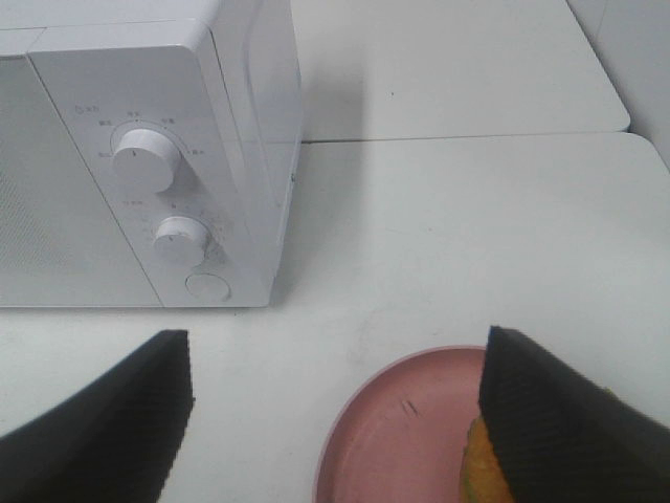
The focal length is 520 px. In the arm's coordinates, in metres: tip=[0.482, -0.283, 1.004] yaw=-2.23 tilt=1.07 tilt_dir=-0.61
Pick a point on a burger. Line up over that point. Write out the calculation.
Burger: at (478, 471)
Spot straight below the gripper: below the image
Error right in the image ≈ 0.065 m
Error up in the image ≈ 0.031 m
Image right, in the arm's axes = (cos(yaw), sin(yaw)) = (cos(-2.23), sin(-2.23)) = (-0.612, -0.790)
Image up, in the arm's axes = (-sin(yaw), cos(yaw)) = (0.790, -0.612)
Move = error right × image right + error up × image up = 0.065 × (-0.612, -0.790) + 0.031 × (0.790, -0.612) = (-0.015, -0.070) m
Goal = tip + move = (0.482, -0.283) + (-0.015, -0.070) = (0.467, -0.353) m
Distance to move = √((-0.015)² + (-0.070)²) = 0.072 m
Lined up before moving (within 0.02 m)? 0.072 ≥ 0.02, so no
